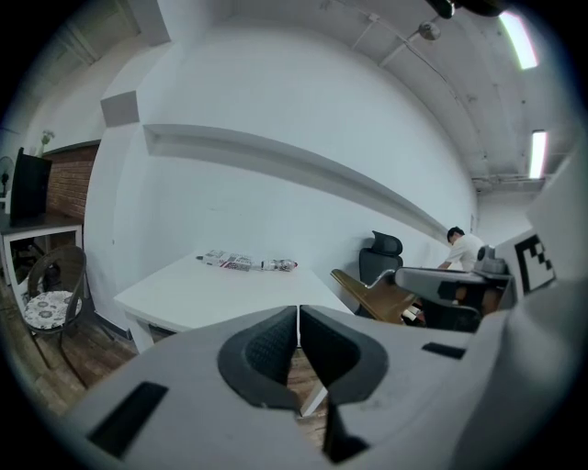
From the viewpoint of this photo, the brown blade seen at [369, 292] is 18.3 centimetres away.
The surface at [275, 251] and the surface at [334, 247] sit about 44.3 centimetres from each other.
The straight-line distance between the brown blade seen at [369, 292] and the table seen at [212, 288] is 51.8 centimetres.
